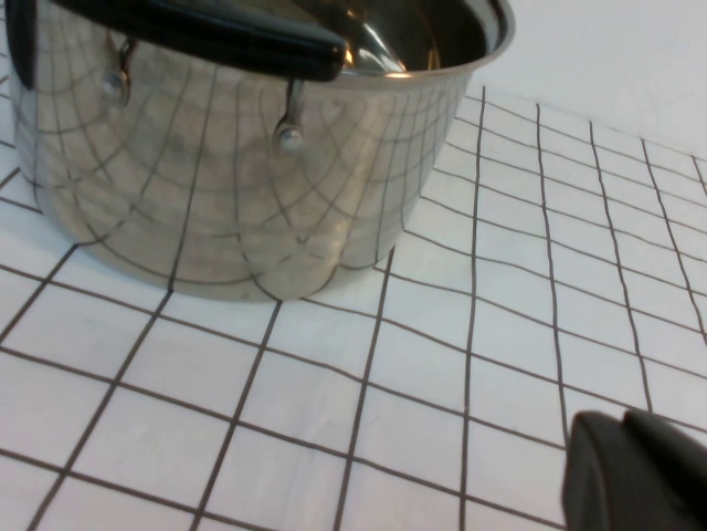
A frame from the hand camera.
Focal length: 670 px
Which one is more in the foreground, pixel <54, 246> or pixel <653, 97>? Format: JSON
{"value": "pixel <54, 246>"}
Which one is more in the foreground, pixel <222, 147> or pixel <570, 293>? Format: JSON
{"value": "pixel <222, 147>"}
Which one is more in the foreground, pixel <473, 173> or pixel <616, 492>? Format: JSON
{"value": "pixel <616, 492>"}
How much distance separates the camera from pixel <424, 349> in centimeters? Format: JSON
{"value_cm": 32.2}
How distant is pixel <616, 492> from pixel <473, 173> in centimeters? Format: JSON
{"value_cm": 37.6}
